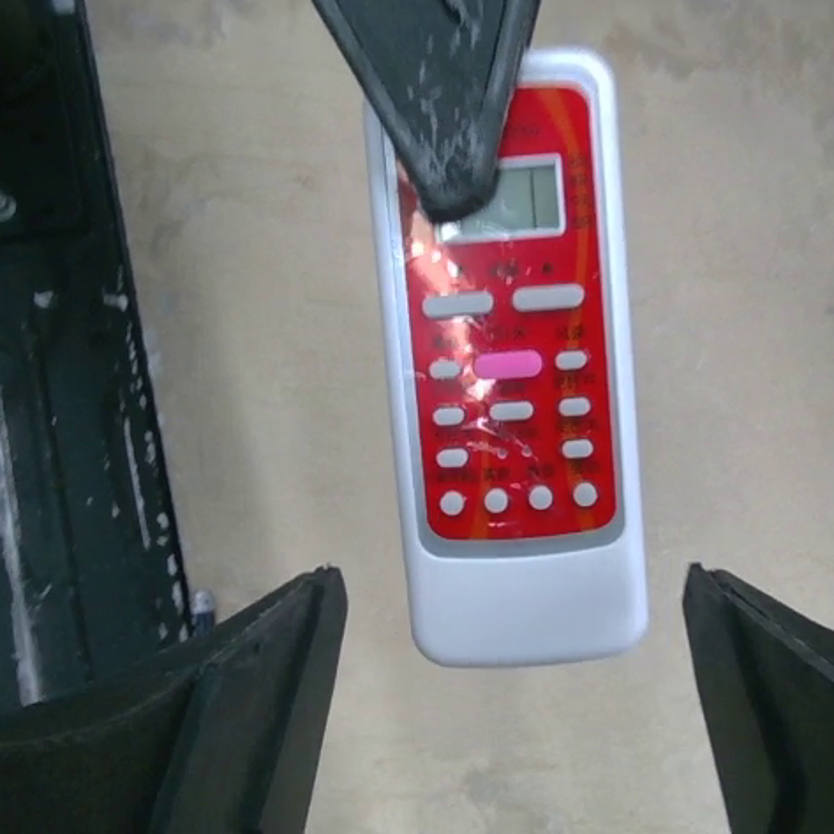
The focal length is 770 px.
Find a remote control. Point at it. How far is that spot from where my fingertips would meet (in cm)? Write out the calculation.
Where the fingertips would meet: pixel (516, 557), depth ~ 14.8 cm
Remote control: pixel (503, 282), depth ~ 16.2 cm
Ahead = object depth - fingertip depth = 16.2 - 14.8 = 1.4 cm
Right of the fingertips ~ -0.3 cm
Down from the fingertips ~ -5.5 cm
Distance = sqrt(ahead**2 + right**2 + down**2) = sqrt(1.4**2 + (-0.3)**2 + (-5.5)**2) = 5.7 cm
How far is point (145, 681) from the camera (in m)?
0.082
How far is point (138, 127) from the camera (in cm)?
39.5
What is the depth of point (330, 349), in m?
0.384
